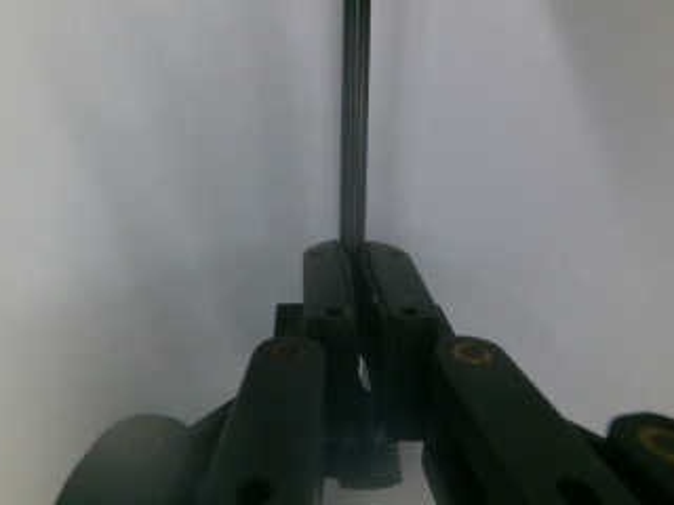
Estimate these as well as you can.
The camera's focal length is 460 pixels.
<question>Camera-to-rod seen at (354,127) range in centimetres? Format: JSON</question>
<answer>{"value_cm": 10.9}</answer>
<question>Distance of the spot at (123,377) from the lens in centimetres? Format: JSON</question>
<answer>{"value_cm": 11.9}</answer>
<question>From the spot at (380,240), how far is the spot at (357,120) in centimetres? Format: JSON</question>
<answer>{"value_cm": 2.9}</answer>
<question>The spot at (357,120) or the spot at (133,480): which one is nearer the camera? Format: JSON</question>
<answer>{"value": "spot at (133,480)"}</answer>
